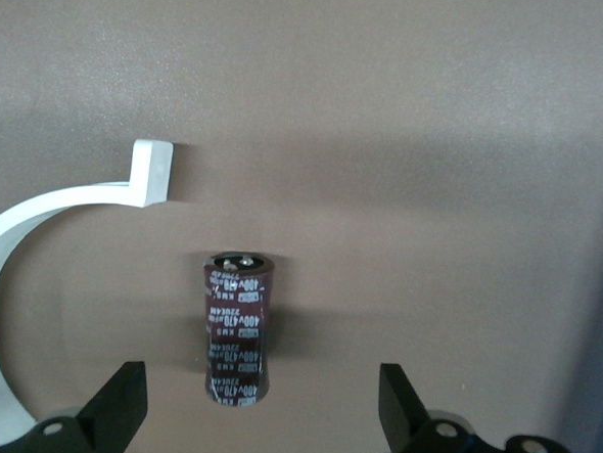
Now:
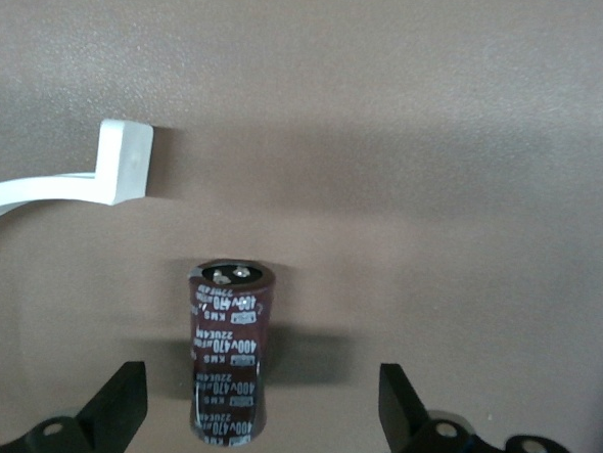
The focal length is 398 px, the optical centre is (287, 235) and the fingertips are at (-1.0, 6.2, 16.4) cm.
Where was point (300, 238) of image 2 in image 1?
[296, 233]
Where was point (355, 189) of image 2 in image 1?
[339, 192]
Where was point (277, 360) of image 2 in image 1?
[278, 337]
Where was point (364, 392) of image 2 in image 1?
[354, 362]
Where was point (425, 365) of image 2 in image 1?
[405, 341]
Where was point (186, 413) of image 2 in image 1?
[202, 377]
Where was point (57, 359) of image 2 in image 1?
[93, 338]
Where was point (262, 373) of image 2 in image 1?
[265, 344]
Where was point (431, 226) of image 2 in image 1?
[406, 222]
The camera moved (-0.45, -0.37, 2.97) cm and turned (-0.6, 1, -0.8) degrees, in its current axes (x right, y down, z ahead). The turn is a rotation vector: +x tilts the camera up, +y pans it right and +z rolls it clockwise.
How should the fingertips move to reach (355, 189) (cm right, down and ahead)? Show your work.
In image 1: (339, 192)
Lens distortion: small
Corrected for the turn = (339, 192) rotated by (0.6, -1, 0.8) degrees = (333, 189)
Disparity in x = 333 − 355 = -22 px
Pixels from centre = 333 − 287 = 46 px
Depth = (focal length × move right − pixels from centre × move ahead) / disparity = (398 × (-0.45) − 46 × 2.97) / (-22) = (-179.1 − 136.62) / (-22) = -315.72 / (-22) = 14.4 cm
Right of the camera = (x − centre x) × depth / focal length = (355 − 287) × 14.4 / 398 = 2.5 cm
Down from the camera = (y − centre y) × depth / focal length = (189 − 235) × 14.4 / 398 = -1.7 cm
From the fingertips = (right, down, depth) − fingertips = (2.5, -1.7, 14.4) − (-1.0, 6.2, 16.4) = (3.5, -7.9, -2.0) cm
Would closing now pinch that exact spot? no
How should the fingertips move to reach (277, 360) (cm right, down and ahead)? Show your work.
In image 1: (278, 337)
Lens distortion: small
Corrected for the turn = (278, 337) rotated by (0.6, -1, 0.8) degrees = (270, 332)
Disparity in y = 332 − 360 = -28 px
Pixels from centre = 332 − 235 = 97 px
Depth = (focal length × move down − pixels from centre × move ahead) / disparity = (398 × (-0.37) − 97 × 2.97) / (-28) = (-147.26 − 288.09) / (-28) = -435.35 / (-28) = 15.5 cm
Right of the camera = (x − centre x) × depth / focal length = (277 − 287) × 15.5 / 398 = -0.4 cm
Down from the camera = (y − centre y) × depth / focal length = (360 − 235) × 15.5 / 398 = 4.9 cm
From the fingertips = (right, down, depth) − fingertips = (-0.4, 4.9, 15.5) − (-1.0, 6.2, 16.4) = (0.6, -1.3, -0.9) cm
Would closing now pinch that exact spot? maybe
